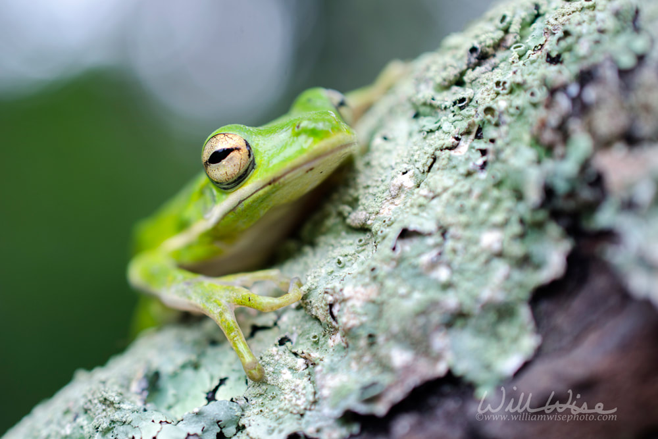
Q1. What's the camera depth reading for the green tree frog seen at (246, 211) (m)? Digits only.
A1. 0.037

